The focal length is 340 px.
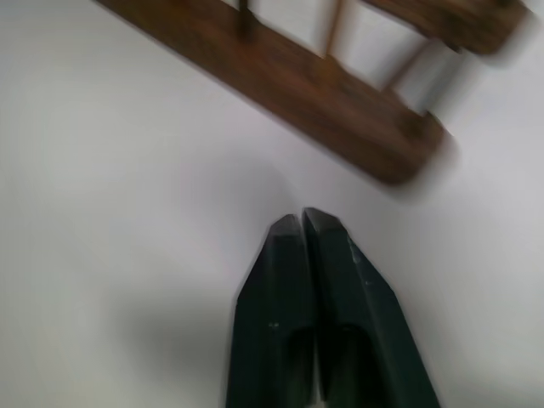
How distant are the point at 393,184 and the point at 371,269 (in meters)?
0.068

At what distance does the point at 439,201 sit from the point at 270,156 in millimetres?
65

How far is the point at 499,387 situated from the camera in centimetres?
9.5

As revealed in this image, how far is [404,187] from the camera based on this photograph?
4.96 inches

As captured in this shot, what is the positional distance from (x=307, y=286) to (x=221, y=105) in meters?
0.102

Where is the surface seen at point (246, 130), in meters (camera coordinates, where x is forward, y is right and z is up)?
(0.138, -0.009, 0.030)

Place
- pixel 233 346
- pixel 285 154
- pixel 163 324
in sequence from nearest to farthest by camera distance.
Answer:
1. pixel 233 346
2. pixel 163 324
3. pixel 285 154

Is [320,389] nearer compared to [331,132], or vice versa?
[320,389]

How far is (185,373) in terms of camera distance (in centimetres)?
8.6

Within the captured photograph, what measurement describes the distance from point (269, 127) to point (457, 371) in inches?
4.15

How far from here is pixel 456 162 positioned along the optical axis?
0.423 feet

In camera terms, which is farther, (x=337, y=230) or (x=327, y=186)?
(x=327, y=186)

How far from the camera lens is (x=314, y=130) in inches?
5.41

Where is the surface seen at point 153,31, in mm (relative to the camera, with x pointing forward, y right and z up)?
(161, -55, 83)

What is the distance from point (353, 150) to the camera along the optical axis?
13.3 cm

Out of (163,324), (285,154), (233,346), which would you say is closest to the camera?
(233,346)

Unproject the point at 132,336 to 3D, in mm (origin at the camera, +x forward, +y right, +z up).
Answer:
(95, -39, -38)

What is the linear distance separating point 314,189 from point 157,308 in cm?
6.7

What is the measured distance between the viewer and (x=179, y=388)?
8.5 centimetres

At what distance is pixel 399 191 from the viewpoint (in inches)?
4.93

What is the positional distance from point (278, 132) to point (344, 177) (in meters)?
0.033

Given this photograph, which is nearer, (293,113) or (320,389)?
(320,389)

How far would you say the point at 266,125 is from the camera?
139mm
